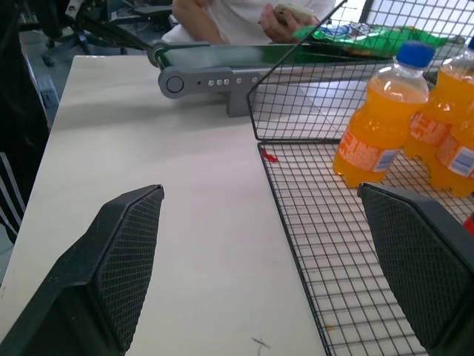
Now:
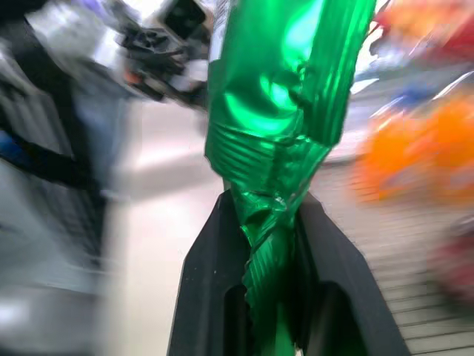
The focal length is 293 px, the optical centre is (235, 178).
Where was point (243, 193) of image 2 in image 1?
moved
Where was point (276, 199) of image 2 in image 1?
moved
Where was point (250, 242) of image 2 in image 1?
moved
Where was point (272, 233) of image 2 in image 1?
moved
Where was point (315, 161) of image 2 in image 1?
moved
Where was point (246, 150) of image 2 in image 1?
moved
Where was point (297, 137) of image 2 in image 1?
moved
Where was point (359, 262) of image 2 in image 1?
on the gripper
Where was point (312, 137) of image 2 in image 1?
moved
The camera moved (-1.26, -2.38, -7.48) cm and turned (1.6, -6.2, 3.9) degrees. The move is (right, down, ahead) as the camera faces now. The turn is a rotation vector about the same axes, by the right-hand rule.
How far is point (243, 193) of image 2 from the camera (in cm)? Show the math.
Same point in image 1: it moved, so can't triangulate
Depth: about 6.6 cm
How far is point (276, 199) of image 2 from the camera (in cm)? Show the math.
Same point in image 1: it moved, so can't triangulate
Depth: about 6.5 cm
